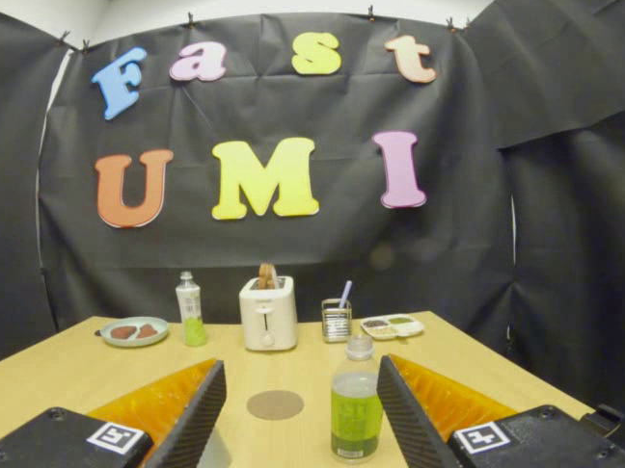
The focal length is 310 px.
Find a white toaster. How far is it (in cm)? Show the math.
Pixel: (269, 314)
Edge pixels: (241, 316), (295, 312)
Size in pixels = sqrt((295 - 241)^2 + (316 - 312)^2) = 54 px
Real size: about 12.0 cm
Depth = focal length * real size / size in pixels = 310 * 12.0 / 54 = 68.9 cm
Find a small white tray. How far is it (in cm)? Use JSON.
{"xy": [393, 325], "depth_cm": 74.3}
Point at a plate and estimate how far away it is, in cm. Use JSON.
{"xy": [134, 330], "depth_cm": 70.5}
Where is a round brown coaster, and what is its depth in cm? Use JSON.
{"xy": [276, 405], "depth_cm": 41.6}
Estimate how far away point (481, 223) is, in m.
0.981
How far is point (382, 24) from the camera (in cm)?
104.9
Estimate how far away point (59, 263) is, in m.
0.889
